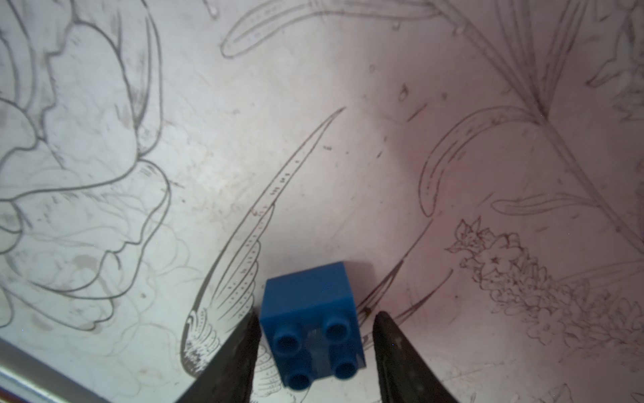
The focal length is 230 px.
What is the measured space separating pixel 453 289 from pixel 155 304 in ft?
0.41

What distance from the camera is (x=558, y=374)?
12.3cm

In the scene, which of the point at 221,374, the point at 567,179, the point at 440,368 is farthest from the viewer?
the point at 440,368

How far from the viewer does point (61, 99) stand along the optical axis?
2.67 inches

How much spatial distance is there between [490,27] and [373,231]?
0.07 meters

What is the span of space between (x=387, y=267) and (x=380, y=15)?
0.08 m

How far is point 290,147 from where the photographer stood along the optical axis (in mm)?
77

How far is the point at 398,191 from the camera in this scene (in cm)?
8.5

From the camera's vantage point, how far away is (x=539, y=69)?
0.248 ft

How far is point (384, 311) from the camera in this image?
0.09m

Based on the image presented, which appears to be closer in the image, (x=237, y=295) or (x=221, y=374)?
(x=221, y=374)

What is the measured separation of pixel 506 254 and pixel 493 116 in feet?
0.18

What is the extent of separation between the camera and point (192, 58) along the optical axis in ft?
0.22

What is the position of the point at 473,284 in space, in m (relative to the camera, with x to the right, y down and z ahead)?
(0.070, 0.036, 0.100)

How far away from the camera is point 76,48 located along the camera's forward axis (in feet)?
0.21

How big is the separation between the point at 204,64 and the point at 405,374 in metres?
0.10

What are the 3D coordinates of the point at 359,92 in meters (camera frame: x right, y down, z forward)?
(0.014, -0.032, 0.074)

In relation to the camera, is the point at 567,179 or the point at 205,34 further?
the point at 567,179

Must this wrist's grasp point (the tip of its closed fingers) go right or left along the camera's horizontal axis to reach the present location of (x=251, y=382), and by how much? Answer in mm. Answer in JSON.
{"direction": "left", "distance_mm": 26}

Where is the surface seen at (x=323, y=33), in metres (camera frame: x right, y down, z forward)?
(0.002, -0.046, 0.068)

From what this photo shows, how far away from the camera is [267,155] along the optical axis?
7.7 cm

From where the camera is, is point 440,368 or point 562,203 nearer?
point 562,203

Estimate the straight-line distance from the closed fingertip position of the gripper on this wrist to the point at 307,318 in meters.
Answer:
0.03

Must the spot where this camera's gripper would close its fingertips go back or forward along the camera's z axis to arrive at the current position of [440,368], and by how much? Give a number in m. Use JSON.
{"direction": "forward", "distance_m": 0.019}

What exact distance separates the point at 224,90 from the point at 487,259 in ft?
0.39

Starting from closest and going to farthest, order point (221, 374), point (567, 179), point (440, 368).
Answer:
point (221, 374) < point (567, 179) < point (440, 368)

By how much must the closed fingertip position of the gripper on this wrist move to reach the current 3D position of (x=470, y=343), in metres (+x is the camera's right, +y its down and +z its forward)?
(0.075, 0.016, 0.016)
